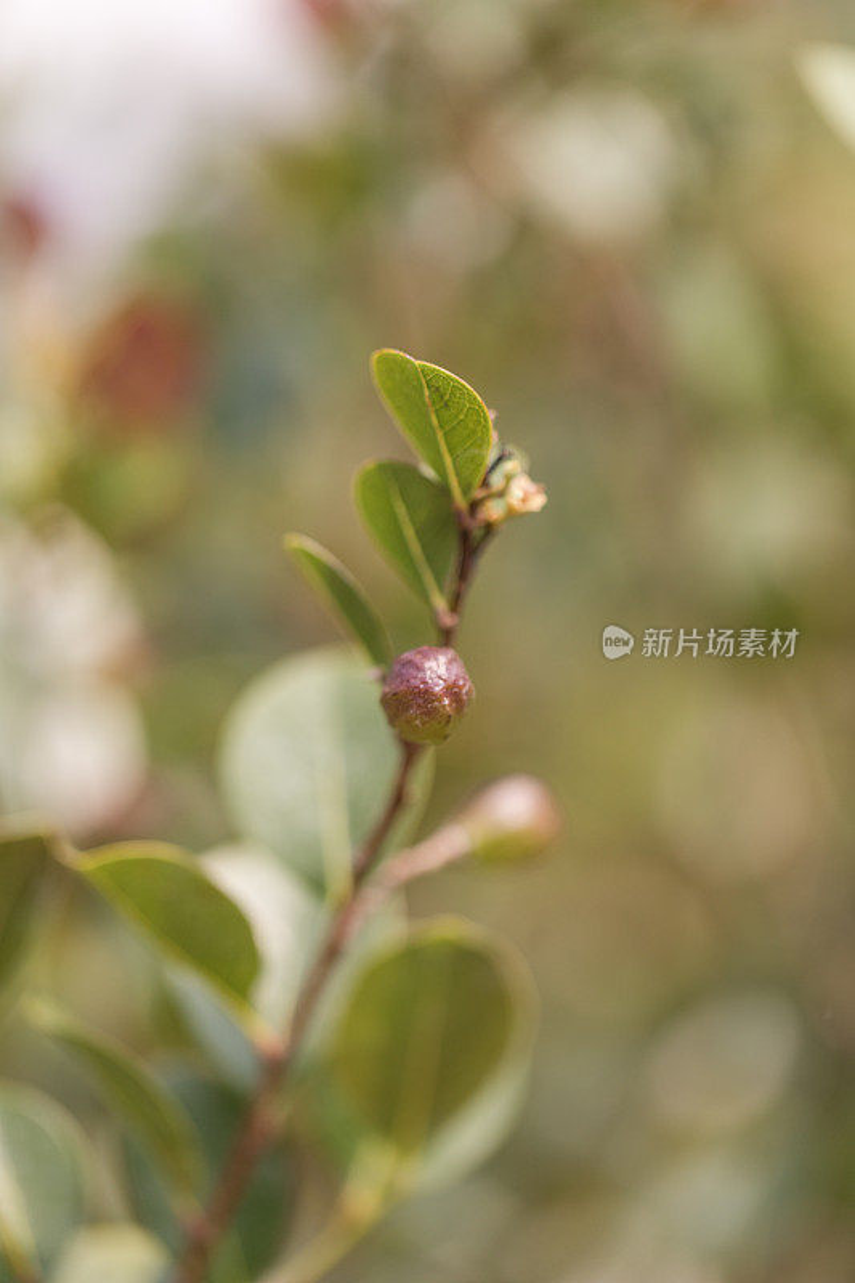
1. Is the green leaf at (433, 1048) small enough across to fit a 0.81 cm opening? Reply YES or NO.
NO
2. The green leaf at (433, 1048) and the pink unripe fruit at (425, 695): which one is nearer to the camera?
pink unripe fruit
